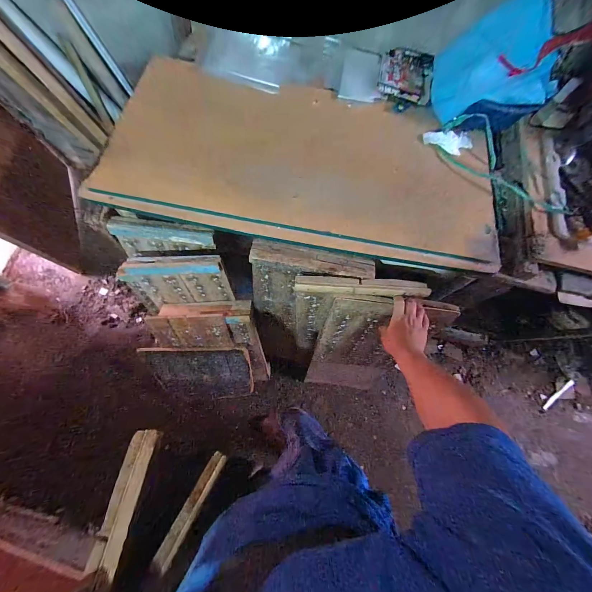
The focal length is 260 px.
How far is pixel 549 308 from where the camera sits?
3.962ft

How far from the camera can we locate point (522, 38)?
2.132ft

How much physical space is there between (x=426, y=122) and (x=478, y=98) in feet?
0.502

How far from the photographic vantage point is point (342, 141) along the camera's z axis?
69.2 cm

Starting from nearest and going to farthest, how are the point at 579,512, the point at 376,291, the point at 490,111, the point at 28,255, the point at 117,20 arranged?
1. the point at 376,291
2. the point at 490,111
3. the point at 117,20
4. the point at 579,512
5. the point at 28,255

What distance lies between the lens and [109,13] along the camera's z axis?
883 millimetres

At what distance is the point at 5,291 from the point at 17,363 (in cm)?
44.0

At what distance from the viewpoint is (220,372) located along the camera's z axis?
1.058 meters

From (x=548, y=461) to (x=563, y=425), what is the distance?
202 mm

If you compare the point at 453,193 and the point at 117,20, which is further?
the point at 117,20

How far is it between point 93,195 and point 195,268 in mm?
288

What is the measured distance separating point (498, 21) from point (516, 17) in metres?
0.038

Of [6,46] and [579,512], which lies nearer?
[6,46]

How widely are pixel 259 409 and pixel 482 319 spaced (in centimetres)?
115.2

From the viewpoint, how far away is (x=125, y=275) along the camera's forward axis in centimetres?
83.4

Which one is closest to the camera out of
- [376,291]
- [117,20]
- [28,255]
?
[376,291]

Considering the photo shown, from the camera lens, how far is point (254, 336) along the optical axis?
954 mm

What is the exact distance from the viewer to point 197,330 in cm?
88.1

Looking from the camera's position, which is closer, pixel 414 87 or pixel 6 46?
pixel 414 87

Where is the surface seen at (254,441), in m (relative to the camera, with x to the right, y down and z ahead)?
(-0.188, 0.668, 1.199)

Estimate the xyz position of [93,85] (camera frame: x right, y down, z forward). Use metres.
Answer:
(-0.859, -0.894, 1.108)

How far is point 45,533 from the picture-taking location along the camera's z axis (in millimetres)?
1211

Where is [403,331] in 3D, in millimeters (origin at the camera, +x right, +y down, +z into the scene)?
(232, 77, 564)
